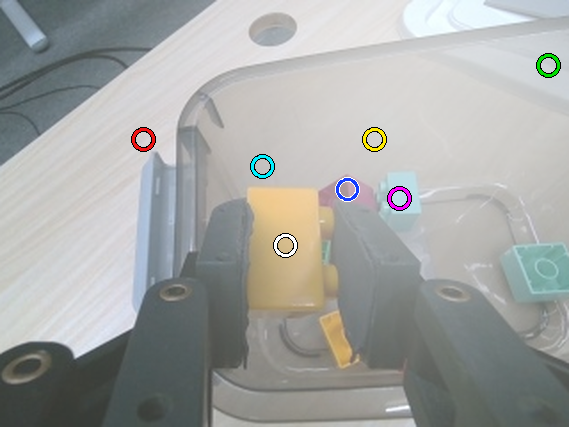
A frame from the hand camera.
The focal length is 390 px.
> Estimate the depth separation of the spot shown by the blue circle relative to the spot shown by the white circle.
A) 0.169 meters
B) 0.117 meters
A
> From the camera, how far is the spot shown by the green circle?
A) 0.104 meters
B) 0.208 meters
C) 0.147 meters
B
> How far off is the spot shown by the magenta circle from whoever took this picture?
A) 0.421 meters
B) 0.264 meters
B
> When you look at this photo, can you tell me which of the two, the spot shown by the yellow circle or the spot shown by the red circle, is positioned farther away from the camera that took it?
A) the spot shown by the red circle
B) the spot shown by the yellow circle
A
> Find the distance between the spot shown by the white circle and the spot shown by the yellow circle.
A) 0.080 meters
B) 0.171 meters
B
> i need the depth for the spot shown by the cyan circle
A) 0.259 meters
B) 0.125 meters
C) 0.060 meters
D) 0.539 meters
A
